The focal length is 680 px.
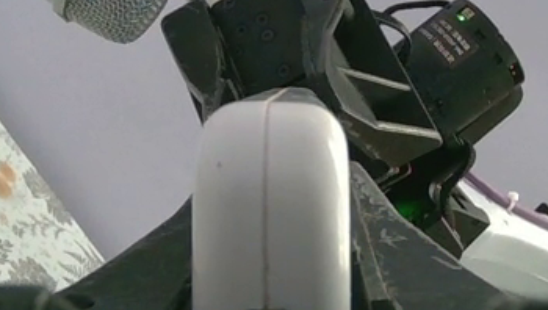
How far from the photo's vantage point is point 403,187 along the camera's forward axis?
1.182ft

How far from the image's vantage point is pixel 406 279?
0.08 meters

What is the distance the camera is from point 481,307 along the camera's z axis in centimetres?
7.3

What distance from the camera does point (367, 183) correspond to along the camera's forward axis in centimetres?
12.9

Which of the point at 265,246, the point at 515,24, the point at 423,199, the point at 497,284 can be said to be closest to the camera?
the point at 265,246

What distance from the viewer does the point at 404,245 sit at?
3.81 inches

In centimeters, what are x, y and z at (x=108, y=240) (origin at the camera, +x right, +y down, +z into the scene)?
(-22.1, 11.3, 93.0)

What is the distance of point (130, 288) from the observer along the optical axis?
0.08 m

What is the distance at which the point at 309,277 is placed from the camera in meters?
0.07

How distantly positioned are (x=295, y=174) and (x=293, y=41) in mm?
204

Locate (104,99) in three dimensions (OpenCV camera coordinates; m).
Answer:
(-0.225, -0.075, 0.905)

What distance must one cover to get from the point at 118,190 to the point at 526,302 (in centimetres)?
91.1

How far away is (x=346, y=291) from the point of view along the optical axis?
70mm

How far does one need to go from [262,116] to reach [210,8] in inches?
8.46

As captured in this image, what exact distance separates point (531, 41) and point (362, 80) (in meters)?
0.71

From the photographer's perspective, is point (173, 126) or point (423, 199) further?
point (173, 126)

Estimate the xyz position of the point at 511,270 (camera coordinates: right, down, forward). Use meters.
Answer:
(0.165, 0.079, 0.469)

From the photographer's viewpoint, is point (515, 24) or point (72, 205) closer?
point (515, 24)

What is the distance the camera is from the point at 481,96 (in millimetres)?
328

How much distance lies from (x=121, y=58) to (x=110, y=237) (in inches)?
9.46

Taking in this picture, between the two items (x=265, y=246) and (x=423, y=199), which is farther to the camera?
(x=423, y=199)

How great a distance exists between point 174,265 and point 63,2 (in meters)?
0.22

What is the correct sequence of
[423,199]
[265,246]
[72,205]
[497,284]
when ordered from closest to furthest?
[265,246]
[423,199]
[497,284]
[72,205]
